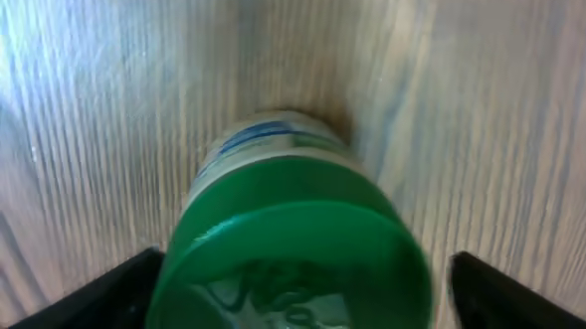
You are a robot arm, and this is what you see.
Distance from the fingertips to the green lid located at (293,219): 1.3in.
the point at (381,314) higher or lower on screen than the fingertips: Lower.
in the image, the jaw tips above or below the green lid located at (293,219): Below.
